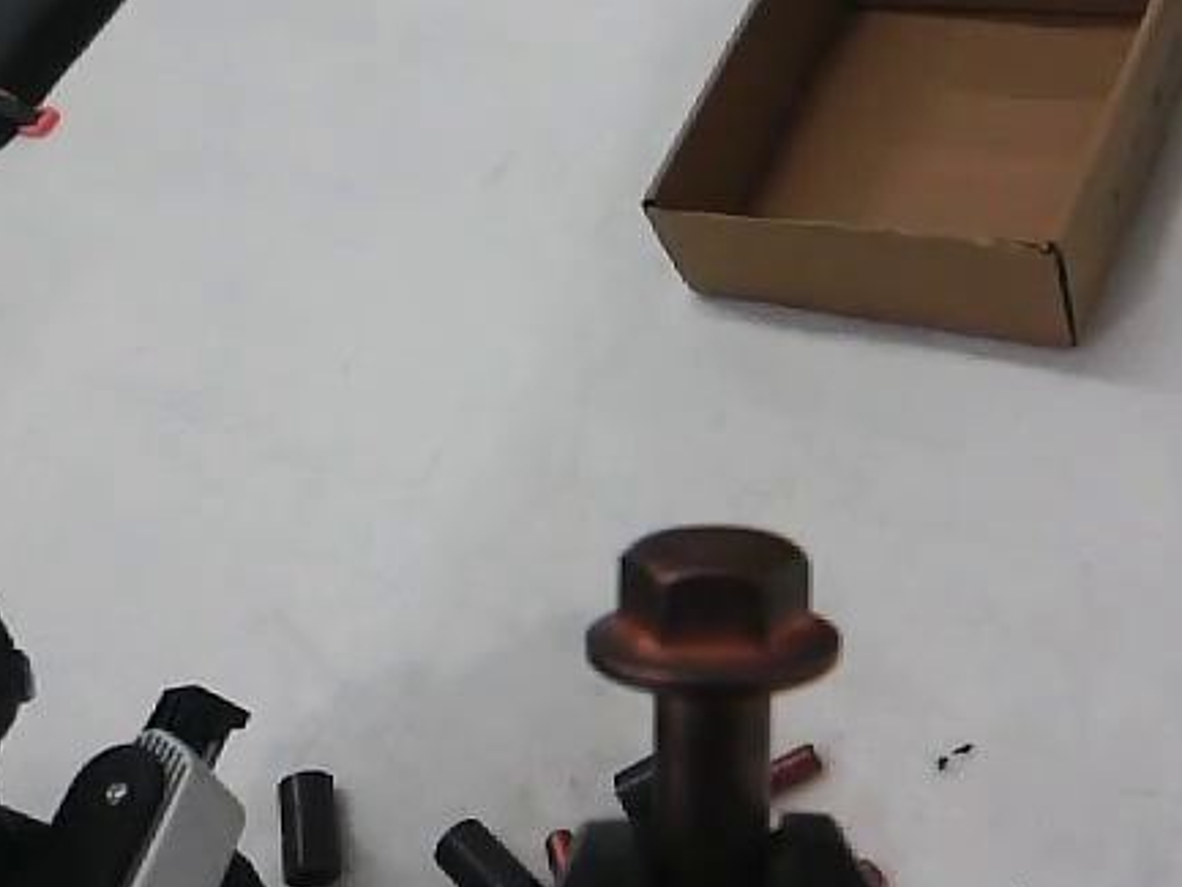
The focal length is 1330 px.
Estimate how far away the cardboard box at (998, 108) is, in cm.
46.6
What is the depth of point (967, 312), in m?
0.44
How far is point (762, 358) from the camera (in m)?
0.48
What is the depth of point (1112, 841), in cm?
35.8
